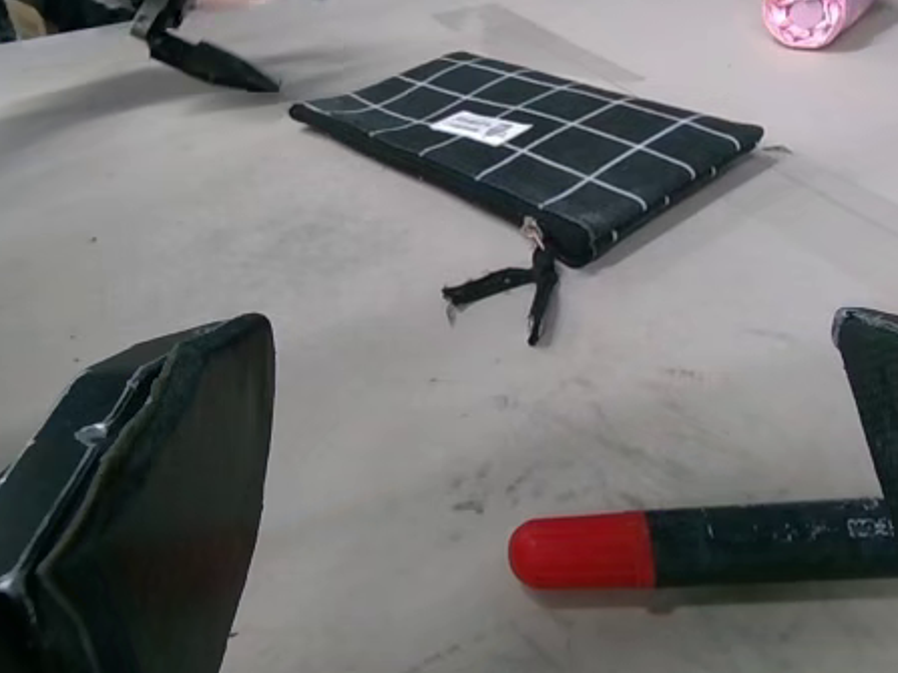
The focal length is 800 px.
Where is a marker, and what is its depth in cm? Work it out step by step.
Position in the image: (800, 539)
Endpoints: (706, 508), (710, 582)
Span in pixels = sqrt((710 - 706)^2 + (582 - 508)^2) = 74 px
True span ≈ 1.7 cm
Depth = focal length * true span / span in pixels = 800 * 1.7 / 74 = 18.4 cm
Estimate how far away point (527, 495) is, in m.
0.219
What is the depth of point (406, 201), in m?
0.367
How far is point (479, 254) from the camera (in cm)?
32.5
